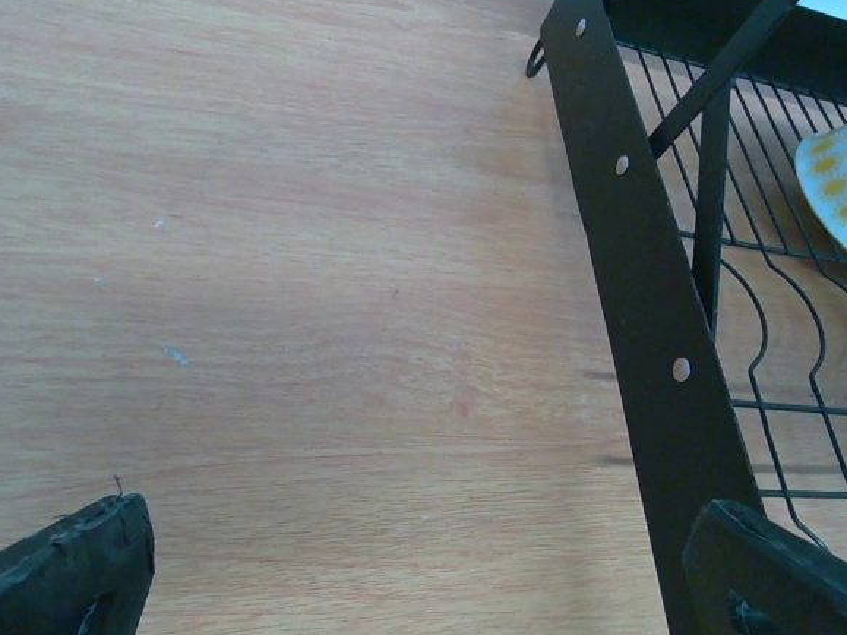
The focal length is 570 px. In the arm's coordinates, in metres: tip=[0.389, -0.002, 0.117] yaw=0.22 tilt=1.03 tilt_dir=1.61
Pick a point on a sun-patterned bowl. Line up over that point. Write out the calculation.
Sun-patterned bowl: at (840, 164)
Where the gripper would land: (324, 599)
Error right in the image ~ 0.256 m
Error up in the image ~ 0.223 m
Image right, in the arm's axes = (cos(yaw), sin(yaw)) = (cos(0.22), sin(0.22)) = (0.976, 0.218)
Image up, in the arm's axes = (-sin(yaw), cos(yaw)) = (-0.218, 0.976)
Move = error right * image right + error up * image up = 0.256 * (0.976, 0.218) + 0.223 * (-0.218, 0.976) = (0.201, 0.273) m
Goal = tip + move = (0.389, -0.002) + (0.201, 0.273) = (0.590, 0.271) m
Distance to move = sqrt(0.201**2 + 0.273**2) = 0.339 m
Lined up before the move (within 0.02 m)? 0.339 >= 0.02, so no
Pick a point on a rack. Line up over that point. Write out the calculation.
Rack: at (746, 325)
Where the gripper would land: (324, 599)
Error right in the image ~ 0.197 m
Error up in the image ~ 0.131 m
Image right, in the arm's axes = (cos(yaw), sin(yaw)) = (cos(0.22), sin(0.22)) = (0.976, 0.218)
Image up, in the arm's axes = (-sin(yaw), cos(yaw)) = (-0.218, 0.976)
Move = error right * image right + error up * image up = 0.197 * (0.976, 0.218) + 0.131 * (-0.218, 0.976) = (0.164, 0.171) m
Goal = tip + move = (0.389, -0.002) + (0.164, 0.171) = (0.553, 0.169) m
Distance to move = sqrt(0.164**2 + 0.171**2) = 0.237 m
Lined up before the move (within 0.02 m)? 0.237 >= 0.02, so no
